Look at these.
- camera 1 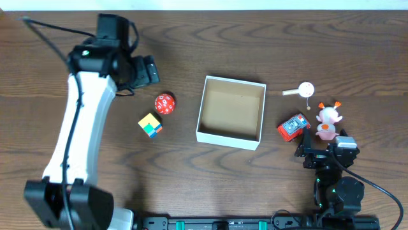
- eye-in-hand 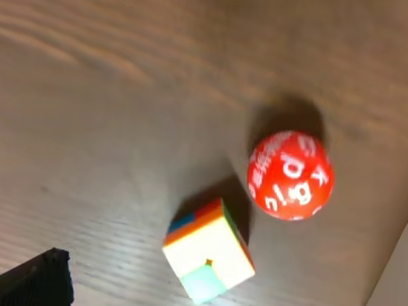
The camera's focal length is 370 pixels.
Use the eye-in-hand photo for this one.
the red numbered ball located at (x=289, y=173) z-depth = 24.4 cm.
